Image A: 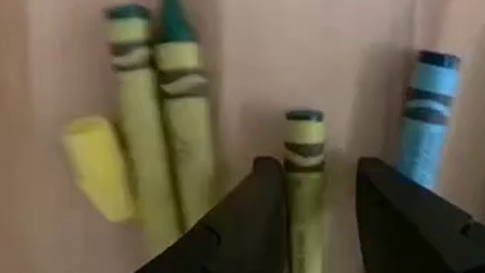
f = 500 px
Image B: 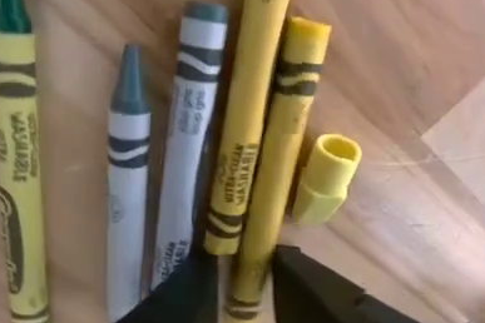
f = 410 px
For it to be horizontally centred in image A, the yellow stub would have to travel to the right.
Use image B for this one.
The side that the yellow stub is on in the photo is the right.
